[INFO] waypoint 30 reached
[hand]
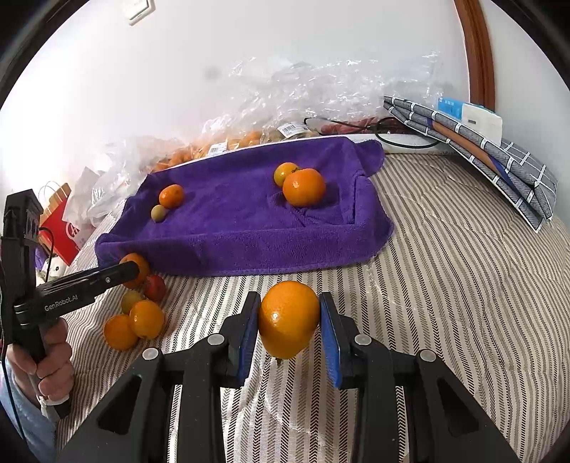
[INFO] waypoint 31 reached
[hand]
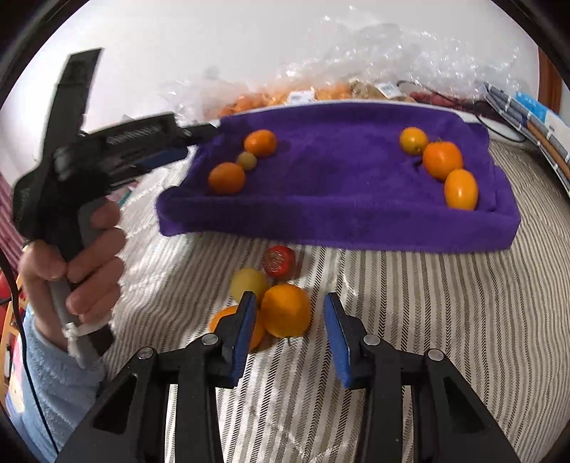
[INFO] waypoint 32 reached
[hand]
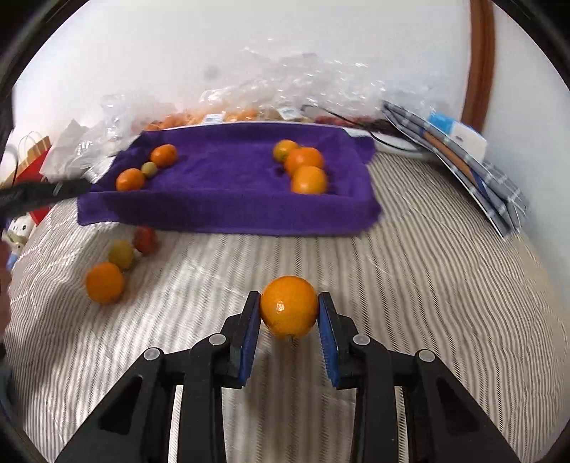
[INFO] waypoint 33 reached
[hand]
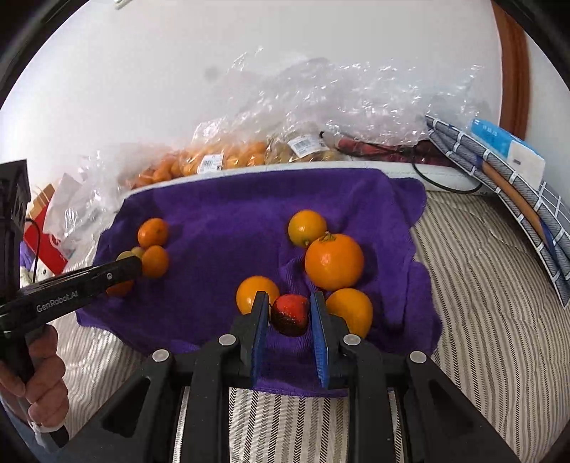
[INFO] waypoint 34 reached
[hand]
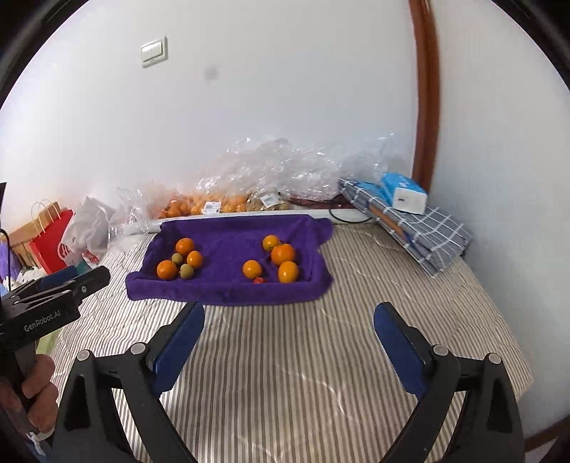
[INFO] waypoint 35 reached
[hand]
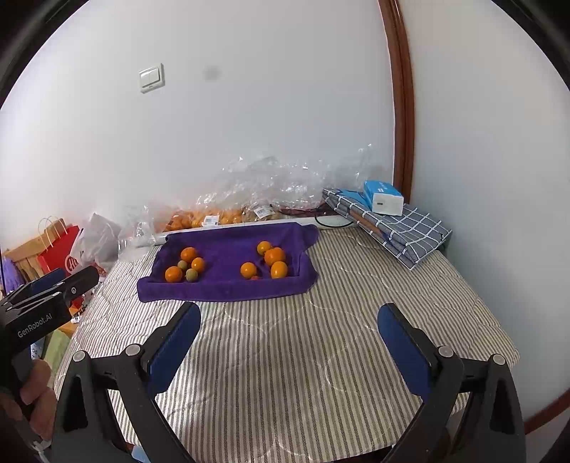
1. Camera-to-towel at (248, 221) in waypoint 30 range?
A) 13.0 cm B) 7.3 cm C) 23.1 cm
C
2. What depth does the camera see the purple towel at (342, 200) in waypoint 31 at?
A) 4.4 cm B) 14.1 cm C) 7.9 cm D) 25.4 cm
B
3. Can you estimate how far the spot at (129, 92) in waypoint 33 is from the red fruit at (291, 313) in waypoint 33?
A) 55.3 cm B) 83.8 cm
A
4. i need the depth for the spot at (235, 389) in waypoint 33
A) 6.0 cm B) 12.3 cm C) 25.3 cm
B
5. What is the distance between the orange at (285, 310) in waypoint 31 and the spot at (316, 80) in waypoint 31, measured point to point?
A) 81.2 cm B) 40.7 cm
B
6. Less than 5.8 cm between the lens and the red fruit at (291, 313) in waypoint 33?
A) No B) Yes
A
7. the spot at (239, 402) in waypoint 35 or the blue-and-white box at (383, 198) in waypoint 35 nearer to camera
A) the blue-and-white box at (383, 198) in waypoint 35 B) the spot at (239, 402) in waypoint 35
B
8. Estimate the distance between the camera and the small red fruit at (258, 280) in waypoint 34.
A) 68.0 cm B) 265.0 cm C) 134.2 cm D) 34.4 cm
D
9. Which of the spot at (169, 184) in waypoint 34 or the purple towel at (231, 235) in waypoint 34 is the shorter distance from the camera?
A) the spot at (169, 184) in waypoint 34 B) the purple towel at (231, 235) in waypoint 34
B
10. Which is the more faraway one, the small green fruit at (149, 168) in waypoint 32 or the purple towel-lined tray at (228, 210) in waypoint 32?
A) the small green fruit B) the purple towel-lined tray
A
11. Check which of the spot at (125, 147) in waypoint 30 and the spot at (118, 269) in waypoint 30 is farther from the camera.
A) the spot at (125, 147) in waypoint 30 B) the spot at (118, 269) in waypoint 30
A
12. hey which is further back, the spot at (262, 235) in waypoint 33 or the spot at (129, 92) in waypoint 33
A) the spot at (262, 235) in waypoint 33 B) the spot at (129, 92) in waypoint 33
B
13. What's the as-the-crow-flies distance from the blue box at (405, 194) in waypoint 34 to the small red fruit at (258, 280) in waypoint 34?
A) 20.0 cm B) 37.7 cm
B
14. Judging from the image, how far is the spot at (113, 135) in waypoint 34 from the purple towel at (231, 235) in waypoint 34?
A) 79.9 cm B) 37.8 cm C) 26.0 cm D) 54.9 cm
D
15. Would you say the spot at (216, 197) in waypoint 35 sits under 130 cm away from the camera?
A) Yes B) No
A
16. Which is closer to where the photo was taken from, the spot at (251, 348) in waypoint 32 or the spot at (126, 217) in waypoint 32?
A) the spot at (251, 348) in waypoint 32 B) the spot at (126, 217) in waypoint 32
A
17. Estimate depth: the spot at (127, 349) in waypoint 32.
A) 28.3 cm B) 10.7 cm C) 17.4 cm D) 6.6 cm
B
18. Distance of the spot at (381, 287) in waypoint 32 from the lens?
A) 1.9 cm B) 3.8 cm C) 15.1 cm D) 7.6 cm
C
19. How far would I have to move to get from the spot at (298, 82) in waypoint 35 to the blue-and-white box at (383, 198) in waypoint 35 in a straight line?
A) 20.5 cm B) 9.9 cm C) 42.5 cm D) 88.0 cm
C
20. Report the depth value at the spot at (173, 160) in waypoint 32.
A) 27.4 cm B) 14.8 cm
A
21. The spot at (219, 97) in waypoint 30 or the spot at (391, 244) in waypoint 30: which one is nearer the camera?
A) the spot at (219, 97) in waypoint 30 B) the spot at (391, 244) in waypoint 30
B
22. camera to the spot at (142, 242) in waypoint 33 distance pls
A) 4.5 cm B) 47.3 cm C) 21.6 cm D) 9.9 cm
C
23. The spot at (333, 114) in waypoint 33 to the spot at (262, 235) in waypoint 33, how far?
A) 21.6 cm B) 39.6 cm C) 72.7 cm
A
